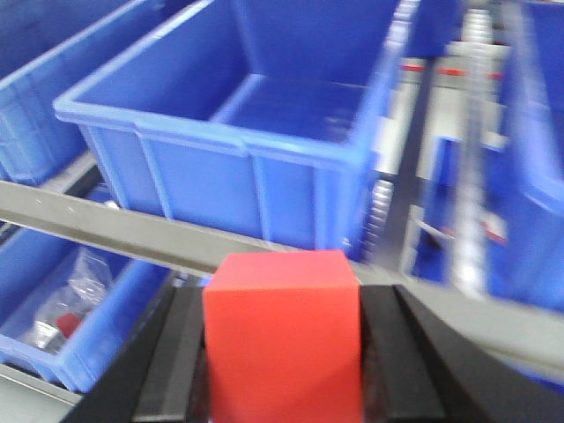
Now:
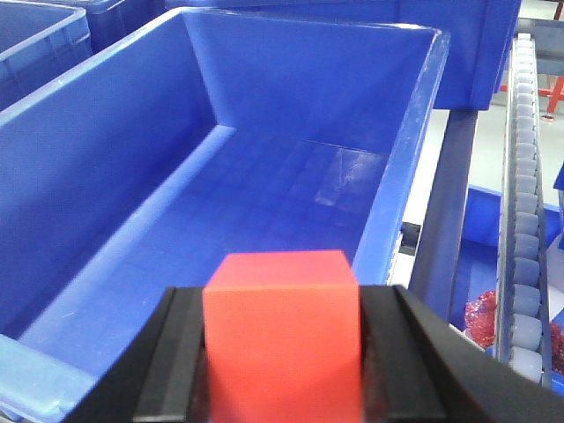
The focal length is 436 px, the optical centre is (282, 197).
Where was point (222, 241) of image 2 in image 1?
hidden
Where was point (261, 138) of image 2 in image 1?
[286, 81]
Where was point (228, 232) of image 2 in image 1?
hidden
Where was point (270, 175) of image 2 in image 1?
[295, 103]
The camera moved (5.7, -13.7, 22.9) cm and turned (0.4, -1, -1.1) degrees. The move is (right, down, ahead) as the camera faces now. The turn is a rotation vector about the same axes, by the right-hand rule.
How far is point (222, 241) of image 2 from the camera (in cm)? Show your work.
Same point in image 1: hidden, so can't triangulate
Depth: about 48.4 cm
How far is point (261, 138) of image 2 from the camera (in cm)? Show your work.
Same point in image 1: (286, 81)
Lens distortion: small
With the camera's turn undone = (286, 81) rotated by (-0.4, 1, 1.1) degrees = (296, 84)
Disparity in y = 84 - 138 = -54 px
Pixels from centre = 84 - 197 = -113 px
Depth = (focal length * move down - pixels from centre * move ahead) / disparity = (436 * (-13.7) - (-113) * 22.9) / (-54) = (-5973.2 - (-2587.7)) / (-54) = -3385.5 / (-54) = 62.7 cm
